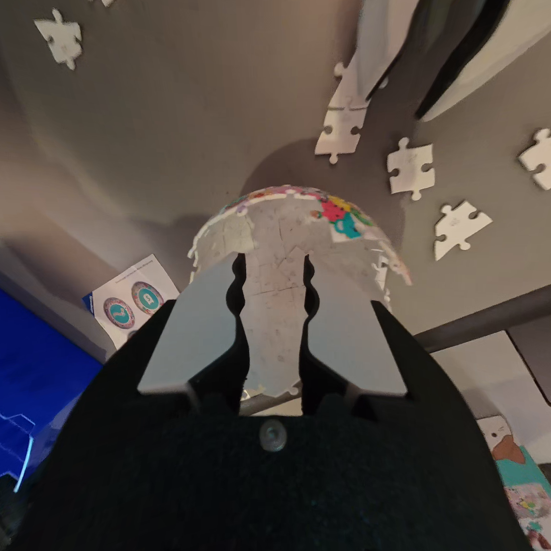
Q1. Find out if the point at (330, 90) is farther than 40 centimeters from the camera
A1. no

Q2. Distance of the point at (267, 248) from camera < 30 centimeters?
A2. yes

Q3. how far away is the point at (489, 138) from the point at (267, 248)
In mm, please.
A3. 157

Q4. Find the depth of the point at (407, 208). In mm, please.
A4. 172

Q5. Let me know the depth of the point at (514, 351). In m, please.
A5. 0.19

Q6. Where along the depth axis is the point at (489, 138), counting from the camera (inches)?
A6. 6

